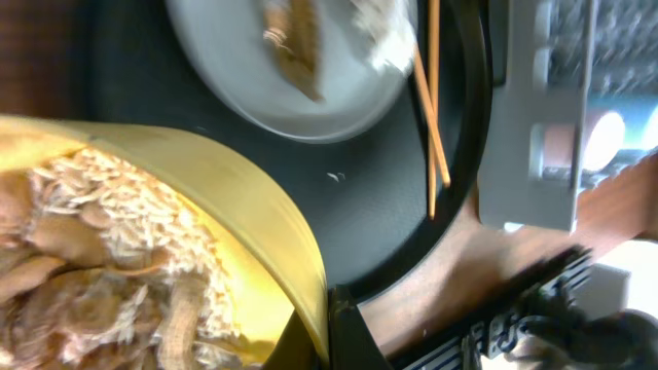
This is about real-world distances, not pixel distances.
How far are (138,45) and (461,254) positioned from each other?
1.267 ft

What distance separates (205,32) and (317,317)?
8.17 inches

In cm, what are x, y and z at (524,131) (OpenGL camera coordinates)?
(20.2, 5.7, -34.4)

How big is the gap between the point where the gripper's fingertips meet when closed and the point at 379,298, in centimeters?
27.5

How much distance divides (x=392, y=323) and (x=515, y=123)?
252 mm

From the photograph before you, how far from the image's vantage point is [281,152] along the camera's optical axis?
26.3 cm

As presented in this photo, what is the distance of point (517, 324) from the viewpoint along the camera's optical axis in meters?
0.455

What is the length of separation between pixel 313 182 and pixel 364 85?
0.308 ft

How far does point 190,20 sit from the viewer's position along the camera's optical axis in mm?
203

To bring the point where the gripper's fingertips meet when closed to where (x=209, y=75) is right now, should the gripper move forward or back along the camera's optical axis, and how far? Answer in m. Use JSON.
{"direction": "forward", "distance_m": 0.112}

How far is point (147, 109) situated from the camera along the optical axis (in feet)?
0.690

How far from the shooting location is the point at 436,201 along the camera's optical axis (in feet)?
1.182

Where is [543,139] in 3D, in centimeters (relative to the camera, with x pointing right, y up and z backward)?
(21.4, 4.7, -33.2)

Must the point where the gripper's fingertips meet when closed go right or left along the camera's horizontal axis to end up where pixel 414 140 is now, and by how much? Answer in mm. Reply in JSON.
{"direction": "right", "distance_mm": 85}

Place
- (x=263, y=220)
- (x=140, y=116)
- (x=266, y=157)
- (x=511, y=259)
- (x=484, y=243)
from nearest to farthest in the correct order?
(x=263, y=220) → (x=140, y=116) → (x=266, y=157) → (x=484, y=243) → (x=511, y=259)

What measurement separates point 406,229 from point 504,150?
14.3 cm

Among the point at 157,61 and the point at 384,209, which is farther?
the point at 384,209

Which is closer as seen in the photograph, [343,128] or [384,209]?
[343,128]

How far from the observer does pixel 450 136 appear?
0.356 metres

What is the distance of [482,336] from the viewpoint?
0.432 metres

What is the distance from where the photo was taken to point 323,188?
289 mm

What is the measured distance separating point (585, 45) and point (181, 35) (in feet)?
1.073

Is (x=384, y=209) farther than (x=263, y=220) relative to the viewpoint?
Yes

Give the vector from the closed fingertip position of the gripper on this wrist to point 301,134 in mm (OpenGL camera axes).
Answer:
(-20, 73, -158)

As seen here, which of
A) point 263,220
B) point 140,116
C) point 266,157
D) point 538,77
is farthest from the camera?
point 538,77

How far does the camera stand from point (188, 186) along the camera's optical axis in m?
0.064

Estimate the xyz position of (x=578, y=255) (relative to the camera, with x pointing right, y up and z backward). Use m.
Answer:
(0.424, -0.118, -0.564)
